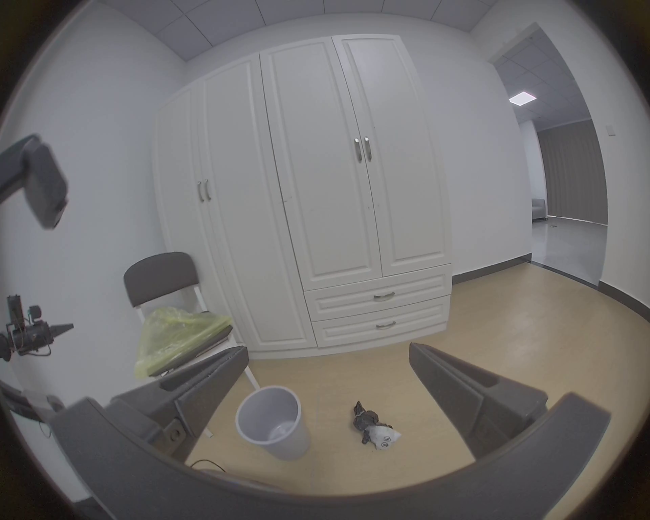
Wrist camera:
Report the depth value at the spot at (403,171). In m, please. No need to be exact. -> 0.71
Does the spot at (239,111) fall at a range of less than 0.4 m from the camera? -> no
If I drew a straight line from the spot at (343,137) to the spot at (239,111), how long would it be in m? No need to be exact. -> 0.53
Any idea how far the spot at (430,230) is from the spot at (163,248) in m? No need to be exact. -> 1.53
Now find how far the spot at (187,203) is from the spot at (403,171). In m, please. No need to be exact. -> 1.10
Compute the depth of the spot at (430,230) in camera coordinates. In m, please. No need to be exact. -> 0.77
Could you estimate how far the spot at (198,233) is from the camera in m? No need to be exact. -> 0.81
